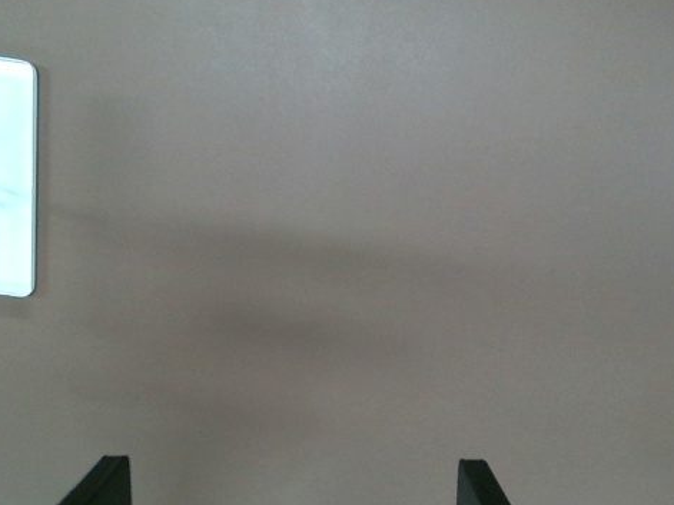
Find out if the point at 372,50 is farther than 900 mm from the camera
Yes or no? no
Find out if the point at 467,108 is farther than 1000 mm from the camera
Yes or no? no
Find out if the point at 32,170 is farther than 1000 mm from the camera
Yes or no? no
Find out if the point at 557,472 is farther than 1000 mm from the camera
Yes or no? no
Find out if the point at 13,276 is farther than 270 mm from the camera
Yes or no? yes
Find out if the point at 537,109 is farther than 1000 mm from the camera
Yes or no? no
